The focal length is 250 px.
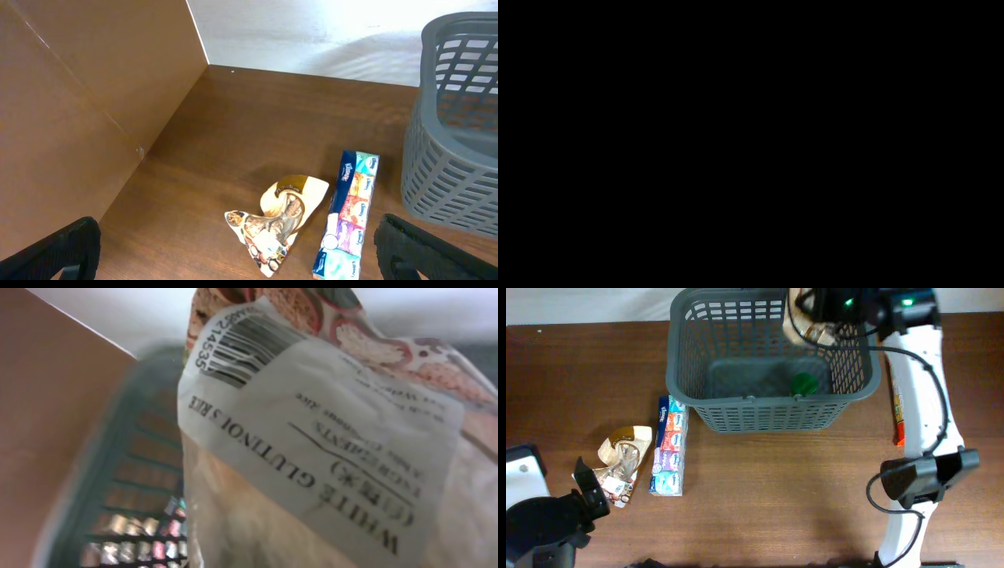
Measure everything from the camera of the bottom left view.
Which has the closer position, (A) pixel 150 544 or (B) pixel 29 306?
(A) pixel 150 544

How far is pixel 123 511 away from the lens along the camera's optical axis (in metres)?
0.315

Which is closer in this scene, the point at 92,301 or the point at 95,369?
the point at 92,301

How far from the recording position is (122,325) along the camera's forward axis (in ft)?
2.154

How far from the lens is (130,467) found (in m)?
0.317

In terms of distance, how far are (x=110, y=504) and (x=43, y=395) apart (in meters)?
0.642

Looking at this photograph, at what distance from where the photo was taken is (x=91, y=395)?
2.730 feet

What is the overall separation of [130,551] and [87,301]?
1.943 ft

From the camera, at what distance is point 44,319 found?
0.706 m

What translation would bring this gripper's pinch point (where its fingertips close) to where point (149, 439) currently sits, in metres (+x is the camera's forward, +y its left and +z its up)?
(0.232, 0.126, 0.019)

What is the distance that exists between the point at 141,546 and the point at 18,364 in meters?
0.684

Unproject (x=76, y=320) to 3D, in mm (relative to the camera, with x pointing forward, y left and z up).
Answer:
(765, 521, 328)

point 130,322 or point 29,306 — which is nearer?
point 130,322

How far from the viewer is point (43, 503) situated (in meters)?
0.784

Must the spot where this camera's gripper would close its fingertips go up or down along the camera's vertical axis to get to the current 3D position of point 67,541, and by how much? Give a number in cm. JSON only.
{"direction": "down", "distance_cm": 8.5}

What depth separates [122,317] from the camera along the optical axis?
0.611 m

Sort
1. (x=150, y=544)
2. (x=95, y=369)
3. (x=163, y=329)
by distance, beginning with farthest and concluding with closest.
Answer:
(x=95, y=369) → (x=163, y=329) → (x=150, y=544)

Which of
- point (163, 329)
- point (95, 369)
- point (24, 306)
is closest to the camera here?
point (163, 329)

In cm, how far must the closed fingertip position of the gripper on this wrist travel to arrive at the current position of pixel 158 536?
30.4

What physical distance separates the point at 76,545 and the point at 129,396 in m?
0.173

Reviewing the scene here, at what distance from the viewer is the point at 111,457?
29.8 centimetres

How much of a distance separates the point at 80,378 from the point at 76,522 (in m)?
0.684

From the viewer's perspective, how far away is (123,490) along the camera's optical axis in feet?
1.038

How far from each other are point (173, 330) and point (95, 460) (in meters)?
0.379

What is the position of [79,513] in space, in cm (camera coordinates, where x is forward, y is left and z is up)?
(27.5, 18.4, -9.5)

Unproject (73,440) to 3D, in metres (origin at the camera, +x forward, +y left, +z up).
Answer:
(0.816, 0.565, -0.042)
